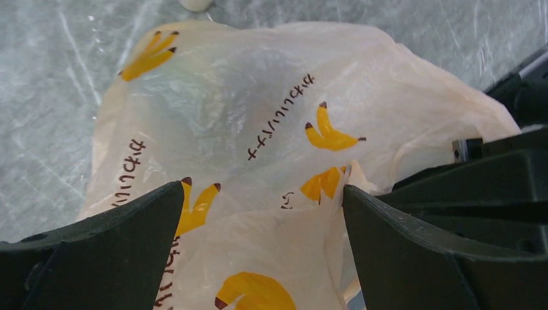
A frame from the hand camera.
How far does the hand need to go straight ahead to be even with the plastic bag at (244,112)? 8cm
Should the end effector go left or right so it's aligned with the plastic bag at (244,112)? left
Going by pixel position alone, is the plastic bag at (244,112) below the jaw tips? no
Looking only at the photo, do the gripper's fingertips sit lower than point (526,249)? no
